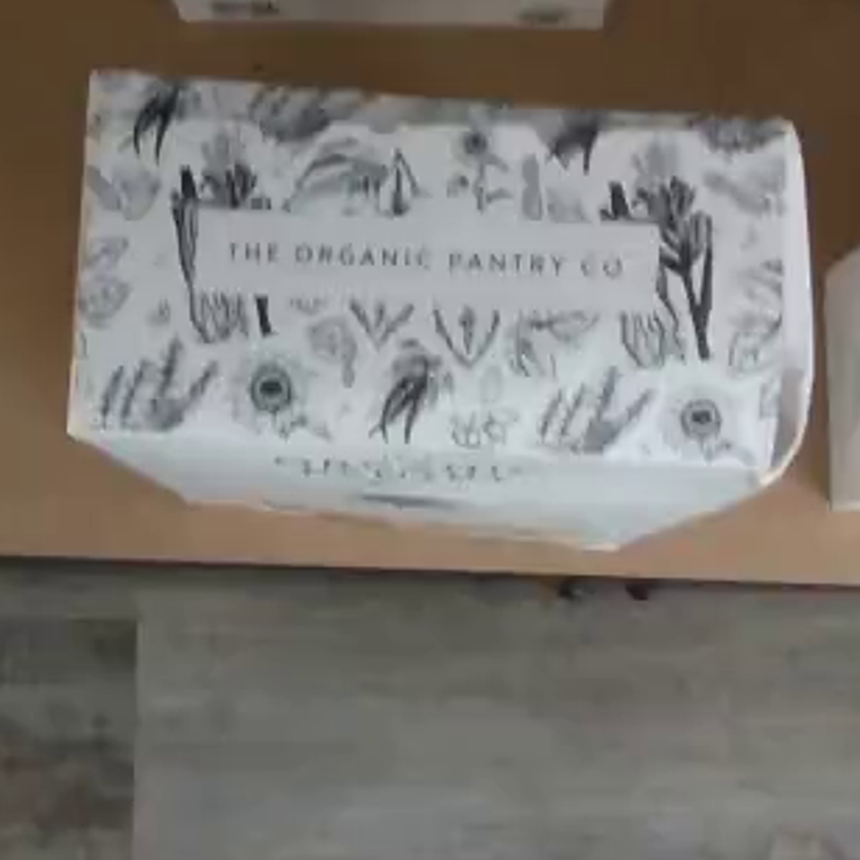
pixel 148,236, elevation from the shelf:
185 mm
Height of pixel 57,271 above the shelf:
0 mm
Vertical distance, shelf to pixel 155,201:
186 mm
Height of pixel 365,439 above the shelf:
182 mm
